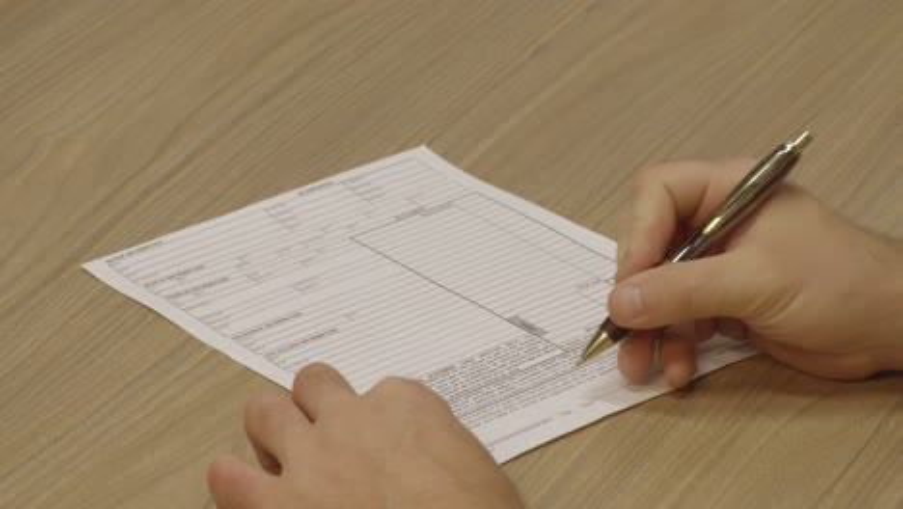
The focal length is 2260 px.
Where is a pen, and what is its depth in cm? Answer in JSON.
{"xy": [718, 224], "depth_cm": 102.3}
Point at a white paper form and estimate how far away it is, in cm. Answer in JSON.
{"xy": [404, 297], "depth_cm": 106.3}
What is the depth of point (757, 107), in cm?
123.4
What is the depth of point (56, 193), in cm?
115.3
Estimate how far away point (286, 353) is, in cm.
102.6
